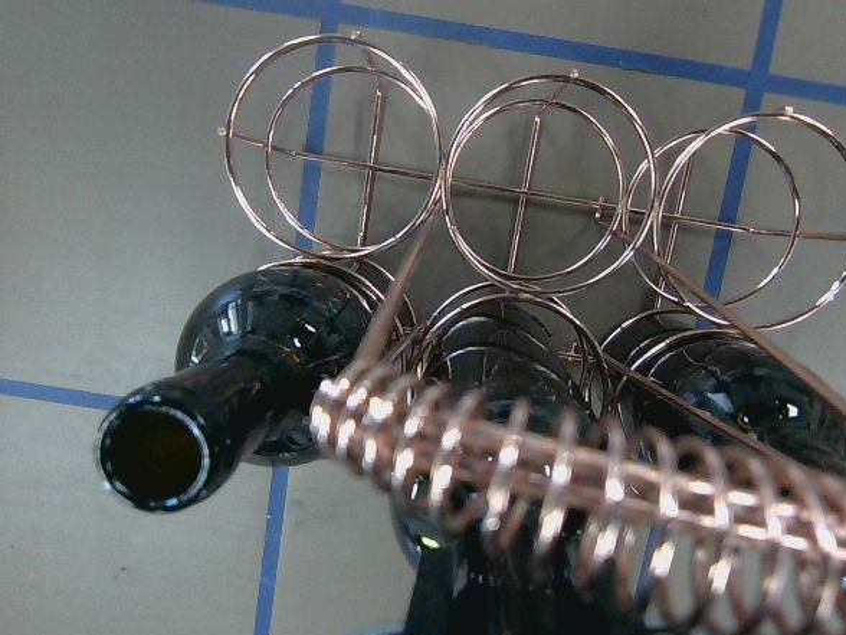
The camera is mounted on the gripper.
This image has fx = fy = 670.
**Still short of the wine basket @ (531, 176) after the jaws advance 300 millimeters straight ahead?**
No.

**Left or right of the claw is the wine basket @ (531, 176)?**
Right.

